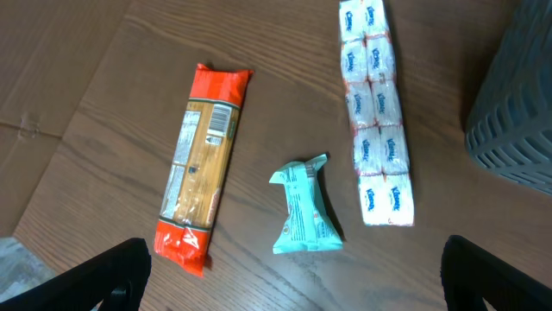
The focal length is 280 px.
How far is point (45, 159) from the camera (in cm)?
51.0
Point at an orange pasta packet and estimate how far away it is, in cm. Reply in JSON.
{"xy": [211, 115], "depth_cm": 40.4}
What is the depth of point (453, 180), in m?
0.342
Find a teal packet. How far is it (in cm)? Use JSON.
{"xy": [309, 233], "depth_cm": 34.1}
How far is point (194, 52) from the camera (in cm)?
47.2
